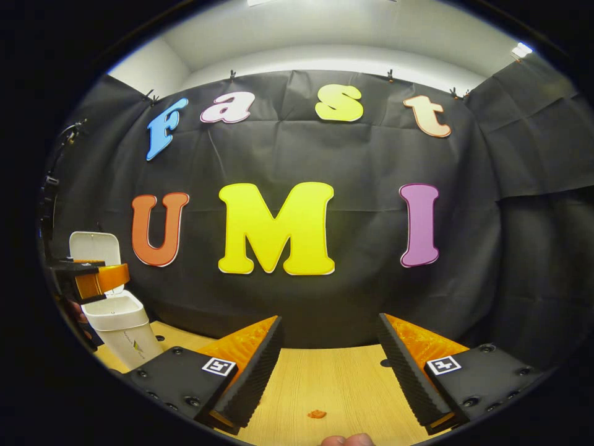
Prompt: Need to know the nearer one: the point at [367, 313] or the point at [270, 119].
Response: point at [367, 313]

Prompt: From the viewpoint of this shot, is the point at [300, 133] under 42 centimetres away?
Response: no

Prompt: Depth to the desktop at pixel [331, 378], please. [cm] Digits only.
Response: 42.2

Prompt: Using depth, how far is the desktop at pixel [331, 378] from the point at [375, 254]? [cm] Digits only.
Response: 47.3

